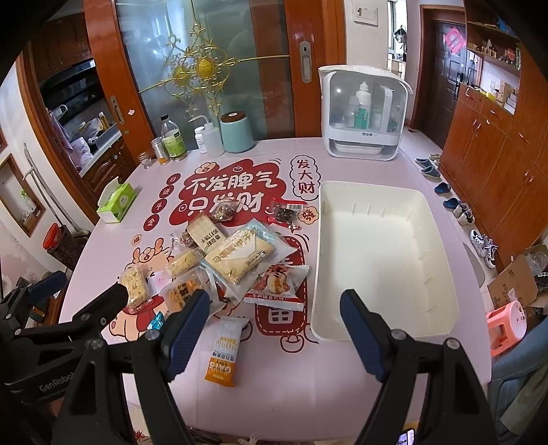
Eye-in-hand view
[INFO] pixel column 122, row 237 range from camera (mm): 485
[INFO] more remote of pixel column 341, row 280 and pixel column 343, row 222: pixel column 343, row 222
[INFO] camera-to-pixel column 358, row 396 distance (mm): 230
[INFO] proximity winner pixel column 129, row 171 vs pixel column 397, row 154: pixel column 397, row 154
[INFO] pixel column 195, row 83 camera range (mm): 551
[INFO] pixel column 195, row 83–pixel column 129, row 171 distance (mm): 1309
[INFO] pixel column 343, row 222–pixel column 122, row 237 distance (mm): 587
